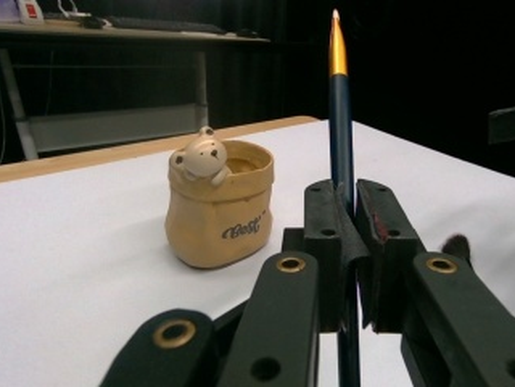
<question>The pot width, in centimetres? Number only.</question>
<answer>7.3</answer>
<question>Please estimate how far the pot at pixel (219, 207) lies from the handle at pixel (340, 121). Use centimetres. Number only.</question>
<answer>16.1</answer>
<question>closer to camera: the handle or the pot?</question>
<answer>handle</answer>
